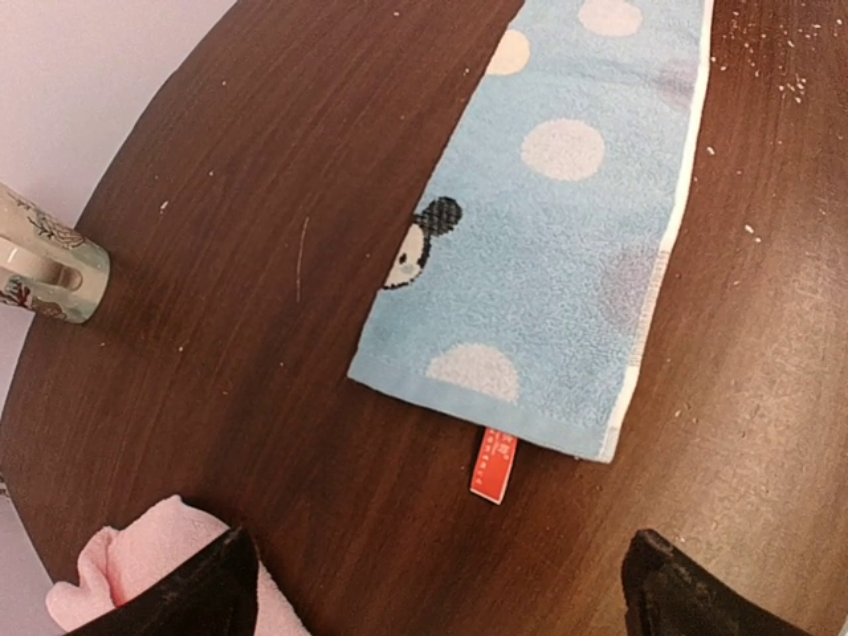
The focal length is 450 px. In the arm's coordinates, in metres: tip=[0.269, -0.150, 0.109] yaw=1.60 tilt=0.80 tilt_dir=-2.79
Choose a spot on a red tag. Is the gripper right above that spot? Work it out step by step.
Red tag: pixel (496, 457)
Spot straight below the gripper: (508, 521)
Gap right in the image ≈ -0.003 m
Gap up in the image ≈ 0.028 m
Image right, in the arm's axes = (cos(yaw), sin(yaw)) = (cos(1.60), sin(1.60)) = (-0.029, 1.000)
Image up, in the arm's axes = (-sin(yaw), cos(yaw)) = (-1.000, -0.029)
Move = gap right * image right + gap up * image up = -0.003 * (-0.029, 1.000) + 0.028 * (-1.000, -0.029) = (-0.028, -0.004) m
Goal = tip + move = (0.269, -0.150) + (-0.028, -0.004) = (0.241, -0.154) m
Distance to move = sqrt((-0.028)^2 + (-0.004)^2) = 0.028 m
Lined up (within 0.02 m)? 0.028 >= 0.02, so no
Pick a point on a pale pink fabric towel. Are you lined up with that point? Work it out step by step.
Pale pink fabric towel: pixel (122, 562)
Spot straight below the gripper: (508, 521)
Gap right in the image ≈ -0.235 m
Gap up in the image ≈ -0.054 m
Image right, in the arm's axes = (cos(yaw), sin(yaw)) = (cos(1.60), sin(1.60)) = (-0.029, 1.000)
Image up, in the arm's axes = (-sin(yaw), cos(yaw)) = (-1.000, -0.029)
Move = gap right * image right + gap up * image up = -0.235 * (-0.029, 1.000) + (-0.054) * (-1.000, -0.029) = (0.061, -0.233) m
Goal = tip + move = (0.269, -0.150) + (0.061, -0.233) = (0.330, -0.383) m
Distance to move = sqrt(0.061^2 + (-0.233)^2) = 0.241 m
Lined up (within 0.02 m)? 0.241 >= 0.02, so no
